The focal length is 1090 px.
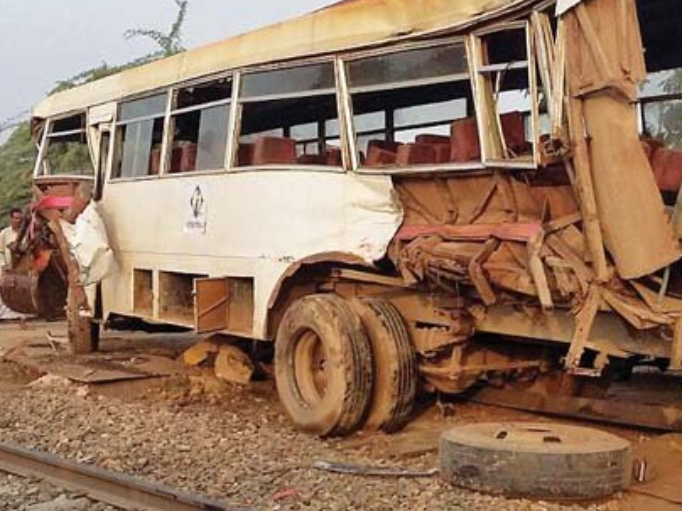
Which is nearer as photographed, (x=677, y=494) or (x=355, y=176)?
(x=677, y=494)

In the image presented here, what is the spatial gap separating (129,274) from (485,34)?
507 cm

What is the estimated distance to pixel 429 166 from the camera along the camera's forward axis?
764 centimetres

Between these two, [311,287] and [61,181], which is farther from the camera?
[61,181]

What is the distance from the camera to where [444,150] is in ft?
25.9

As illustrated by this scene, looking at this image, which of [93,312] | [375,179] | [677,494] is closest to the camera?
[677,494]

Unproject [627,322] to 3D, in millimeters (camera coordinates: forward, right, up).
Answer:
(6461, 1716, -406)

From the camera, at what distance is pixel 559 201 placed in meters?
6.90

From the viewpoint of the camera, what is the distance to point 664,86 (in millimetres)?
8284

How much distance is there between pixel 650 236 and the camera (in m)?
6.05

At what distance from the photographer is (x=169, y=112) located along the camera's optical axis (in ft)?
33.6

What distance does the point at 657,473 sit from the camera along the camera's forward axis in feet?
21.7

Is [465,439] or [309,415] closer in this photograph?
[465,439]

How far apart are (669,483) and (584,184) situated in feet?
6.02

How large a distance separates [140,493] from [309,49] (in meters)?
3.81

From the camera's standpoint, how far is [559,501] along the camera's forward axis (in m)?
6.07

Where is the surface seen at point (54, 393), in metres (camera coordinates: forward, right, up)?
(10.18, -2.61, -1.26)

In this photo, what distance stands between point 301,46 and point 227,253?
186 centimetres

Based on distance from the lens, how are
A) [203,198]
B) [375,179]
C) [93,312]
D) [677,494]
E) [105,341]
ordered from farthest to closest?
[105,341] > [93,312] > [203,198] > [375,179] > [677,494]

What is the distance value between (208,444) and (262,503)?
165 centimetres

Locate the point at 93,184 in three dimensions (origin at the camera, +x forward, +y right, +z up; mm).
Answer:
(11710, -2613, 754)

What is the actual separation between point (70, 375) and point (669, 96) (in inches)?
242

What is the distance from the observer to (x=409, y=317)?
8.13 m
